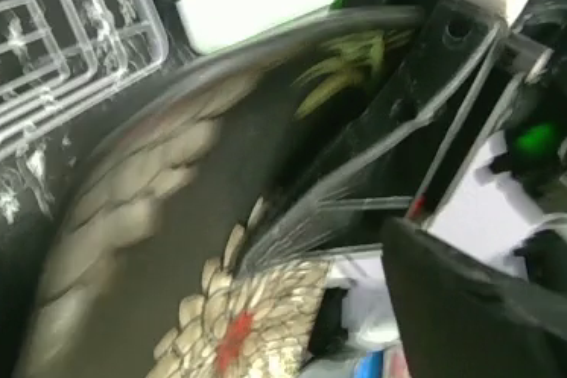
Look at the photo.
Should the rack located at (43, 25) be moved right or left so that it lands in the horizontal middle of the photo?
right
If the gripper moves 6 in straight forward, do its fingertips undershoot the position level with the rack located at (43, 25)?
yes
